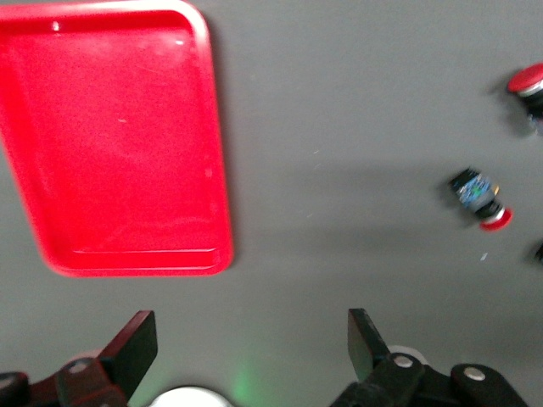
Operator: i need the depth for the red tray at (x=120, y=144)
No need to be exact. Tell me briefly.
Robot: It's 16 inches away.
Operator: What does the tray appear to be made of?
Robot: Plastic
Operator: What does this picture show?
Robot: A red tray and some small red-capped items lie on a grey surface, with black gripper parts along the bottom edge.
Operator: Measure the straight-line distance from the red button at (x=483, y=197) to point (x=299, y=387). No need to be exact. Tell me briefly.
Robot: My estimate is 17 inches.
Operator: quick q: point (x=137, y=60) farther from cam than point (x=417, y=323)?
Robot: no
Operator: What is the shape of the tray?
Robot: Rectangular with rounded corners
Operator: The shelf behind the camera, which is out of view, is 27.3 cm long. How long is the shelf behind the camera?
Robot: 27.3 cm
